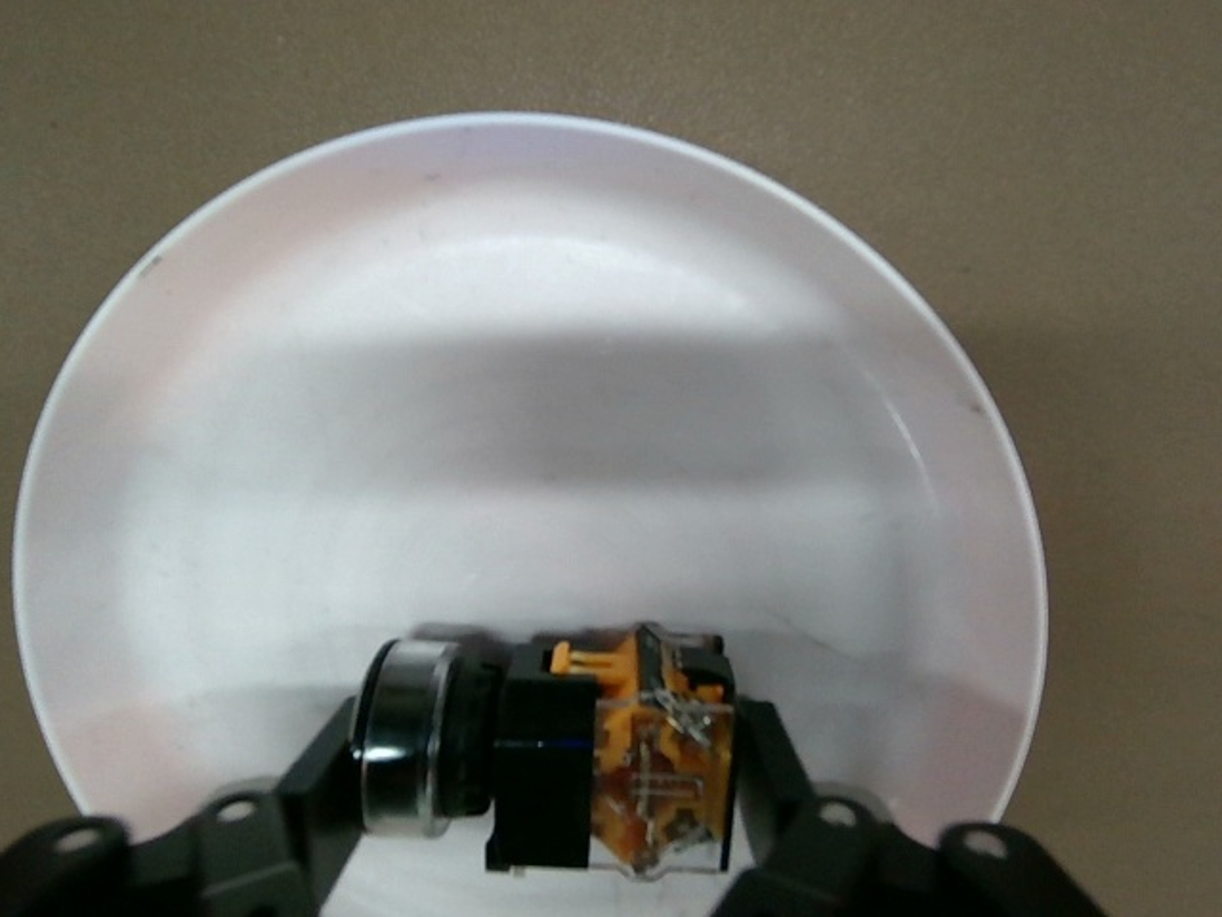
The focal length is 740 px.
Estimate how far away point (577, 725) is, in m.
0.125
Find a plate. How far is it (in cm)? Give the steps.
Position in the image: (503, 373)
Edges: (26, 474), (1022, 478)
Size in pixels = sqrt((1022 - 26)**2 + (478 - 474)**2) = 996 px
Actual size ~ 16.9 cm
Depth = focal length * actual size / size in pixels = 740 * 16.9 / 996 = 12.6 cm
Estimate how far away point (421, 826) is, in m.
0.127
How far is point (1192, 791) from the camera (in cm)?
15.0
